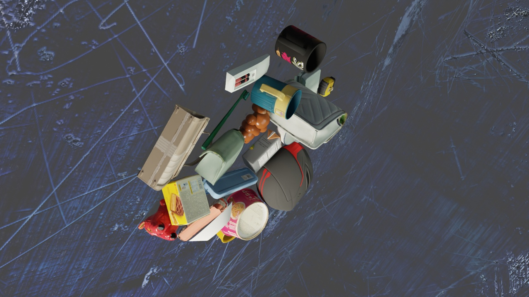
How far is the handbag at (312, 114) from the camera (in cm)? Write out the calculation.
Edges: (285, 82), (346, 119)
True size ≈ 19.8 cm
Size in the image = √((346 − 285)² + (119 − 82)²) = 71 px
Focal length ≈ 380 px
Depth = focal length × true size / size in the image = 380 × 19.8 / 71 = 106.0 cm
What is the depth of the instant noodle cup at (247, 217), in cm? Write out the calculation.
Edges: (244, 188), (244, 240)
True size ≈ 17.5 cm
Size in the image = 240 − 188 = 52 px
Depth = focal length × true size / size in the image = 380 × 17.5 / 52 = 127.9 cm
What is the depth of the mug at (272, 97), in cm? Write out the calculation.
Edges: (253, 86), (298, 106)
True size ≈ 12.2 cm
Size in the image = √((298 − 253)² + (106 − 86)²) = 49 px
Depth = focal length × true size / size in the image = 380 × 12.2 / 49 = 94.6 cm
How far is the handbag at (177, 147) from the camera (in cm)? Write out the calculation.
Edges: (193, 111), (151, 188)
True size ≈ 20.1 cm
Size in the image = √((193 − 151)² + (188 − 111)²) = 88 px
Depth = focal length × true size / size in the image = 380 × 20.1 / 88 = 86.8 cm
